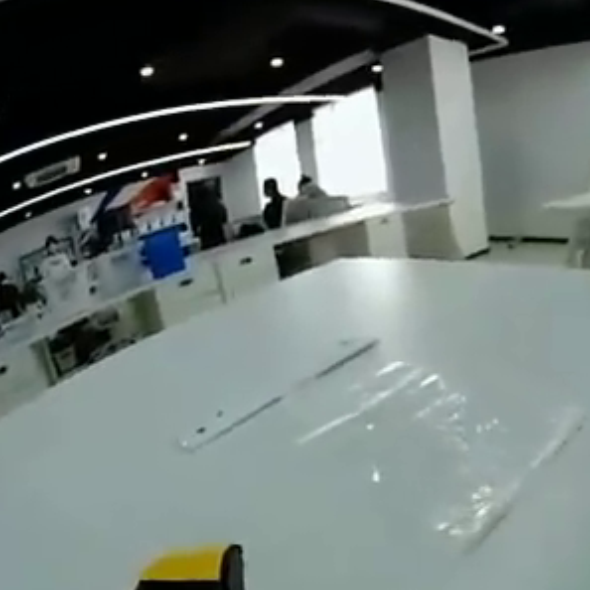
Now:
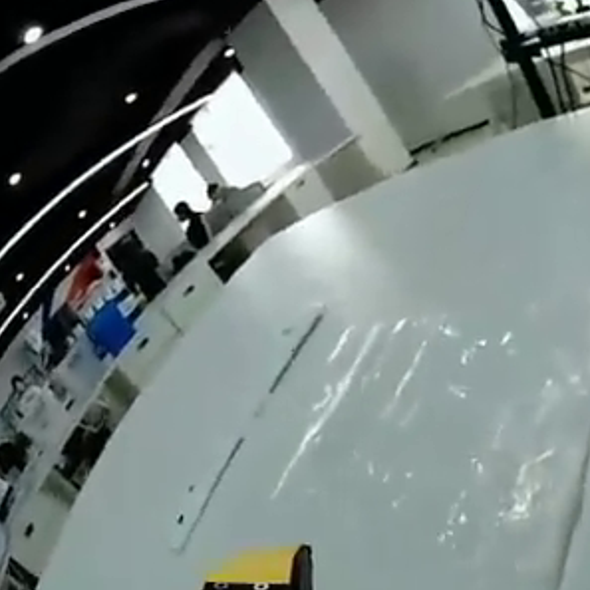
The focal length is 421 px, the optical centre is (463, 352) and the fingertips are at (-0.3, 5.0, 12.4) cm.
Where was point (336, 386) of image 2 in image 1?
[373, 395]
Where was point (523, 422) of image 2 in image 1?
[486, 463]
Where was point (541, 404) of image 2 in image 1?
[502, 458]
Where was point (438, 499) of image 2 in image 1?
[412, 487]
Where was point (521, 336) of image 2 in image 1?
[508, 416]
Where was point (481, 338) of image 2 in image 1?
[479, 407]
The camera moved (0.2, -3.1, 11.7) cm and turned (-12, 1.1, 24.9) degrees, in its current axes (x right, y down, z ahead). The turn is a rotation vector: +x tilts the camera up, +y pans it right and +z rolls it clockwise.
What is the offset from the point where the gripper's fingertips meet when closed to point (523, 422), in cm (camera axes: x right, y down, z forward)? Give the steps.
In image 1: (486, 463)
Lens distortion: small
Without the rotation = (486, 463) rotated by (12, -1.1, -24.9) degrees = (502, 357)
Shift in y = 357 − 422 = -65 px
Pixels from centre = 357 − 352 = 5 px
Depth = (focal length × move down − pixels from centre × move ahead) ÷ shift = (421 × (-3.1) − 5 × 11.7) ÷ (-65) = (-1305.1 − 58.5) ÷ (-65) = -1363.6 ÷ (-65) = 21.0 cm
Right of the camera = (x − centre x) × depth ÷ focal length = (523 − 463) × 21.0 ÷ 421 = 3.0 cm
Down from the camera = (y − centre y) × depth ÷ focal length = (422 − 352) × 21.0 ÷ 421 = 3.5 cm
From the fingertips = (right, down, depth) − fingertips = (3.0, 3.5, 21.0) − (-0.3, 5.0, 12.4) = (3.3, -1.5, 8.6) cm
Would closing now pinch that exact spot? no
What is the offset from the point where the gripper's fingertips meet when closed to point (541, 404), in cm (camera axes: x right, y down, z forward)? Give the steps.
In image 1: (502, 458)
Lens distortion: small
Without the rotation = (502, 458) rotated by (12, -1.1, -24.9) degrees = (514, 347)
Shift in y = 347 − 404 = -57 px
Pixels from centre = 347 − 352 = -5 px
Depth = (focal length × move down − pixels from centre × move ahead) ÷ shift = (421 × (-3.1) − (-5) × 11.7) ÷ (-57) = (-1305.1 − (-58.5)) ÷ (-57) = -1246.6 ÷ (-57) = 21.9 cm
Right of the camera = (x − centre x) × depth ÷ focal length = (541 − 463) × 21.9 ÷ 421 = 4.1 cm
Down from the camera = (y − centre y) × depth ÷ focal length = (404 − 352) × 21.9 ÷ 421 = 2.7 cm
From the fingertips = (right, down, depth) − fingertips = (4.1, 2.7, 21.9) − (-0.3, 5.0, 12.4) = (4.4, -2.3, 9.5) cm
Would closing now pinch that exact spot? no
